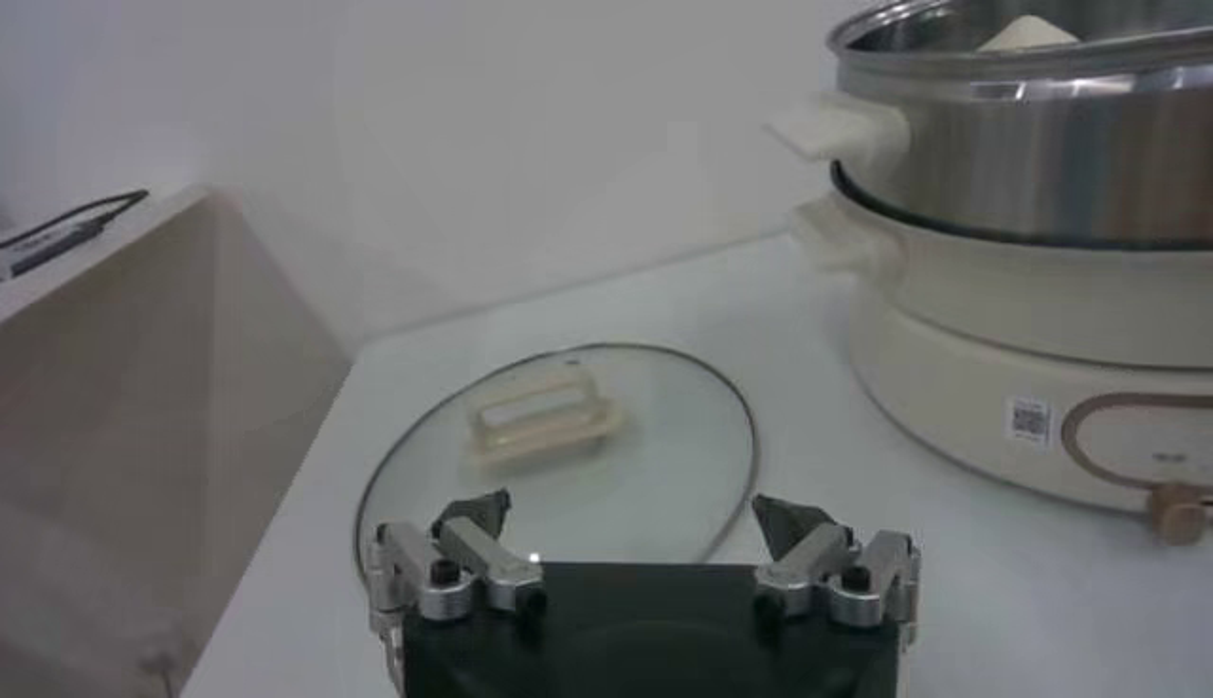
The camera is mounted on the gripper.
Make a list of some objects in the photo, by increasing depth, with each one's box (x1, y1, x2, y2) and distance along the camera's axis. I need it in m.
- stainless steel steamer pot: [773, 0, 1213, 250], 0.219 m
- cream electric cooker: [771, 0, 1213, 542], 0.247 m
- glass pot lid: [354, 343, 758, 575], 0.436 m

